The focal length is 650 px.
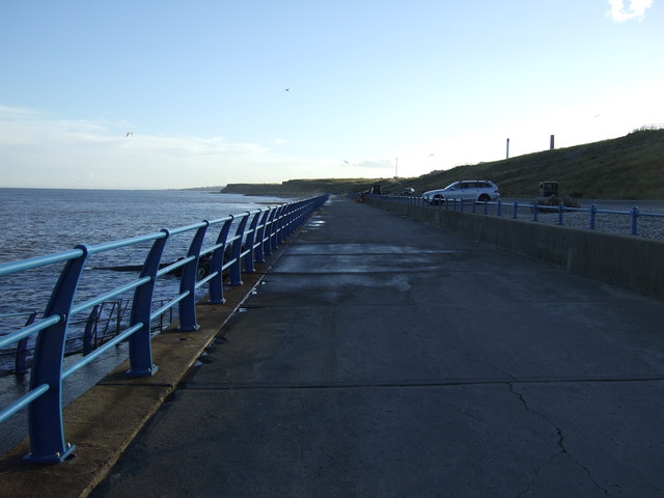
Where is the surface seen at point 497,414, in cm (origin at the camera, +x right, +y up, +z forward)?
(119, -119, 470)

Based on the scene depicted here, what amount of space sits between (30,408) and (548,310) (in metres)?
6.71

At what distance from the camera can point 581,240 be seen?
12.4 metres

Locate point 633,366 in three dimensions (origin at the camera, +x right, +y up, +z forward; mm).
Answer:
(2729, -1066, 5906)

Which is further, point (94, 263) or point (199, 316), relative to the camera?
point (94, 263)

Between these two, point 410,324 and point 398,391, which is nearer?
point 398,391

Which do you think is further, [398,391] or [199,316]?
[199,316]

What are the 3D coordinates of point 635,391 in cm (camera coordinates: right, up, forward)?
(242, -114, 519)

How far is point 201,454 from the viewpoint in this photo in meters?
4.02

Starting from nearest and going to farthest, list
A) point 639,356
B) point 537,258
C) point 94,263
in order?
1. point 639,356
2. point 537,258
3. point 94,263

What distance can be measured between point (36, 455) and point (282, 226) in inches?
668

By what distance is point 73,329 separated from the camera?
1547 cm

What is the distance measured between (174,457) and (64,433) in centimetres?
77

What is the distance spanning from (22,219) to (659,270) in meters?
76.3

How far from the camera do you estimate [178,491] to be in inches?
140

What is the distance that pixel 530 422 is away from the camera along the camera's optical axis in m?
4.54

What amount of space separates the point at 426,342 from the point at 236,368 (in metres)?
2.09

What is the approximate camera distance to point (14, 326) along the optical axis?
1641 cm

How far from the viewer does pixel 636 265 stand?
10.3 m

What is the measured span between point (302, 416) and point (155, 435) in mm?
1025

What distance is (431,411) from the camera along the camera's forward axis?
4.77 meters

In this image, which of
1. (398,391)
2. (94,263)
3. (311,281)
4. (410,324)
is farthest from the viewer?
(94,263)

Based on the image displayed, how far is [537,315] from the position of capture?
8.27 metres
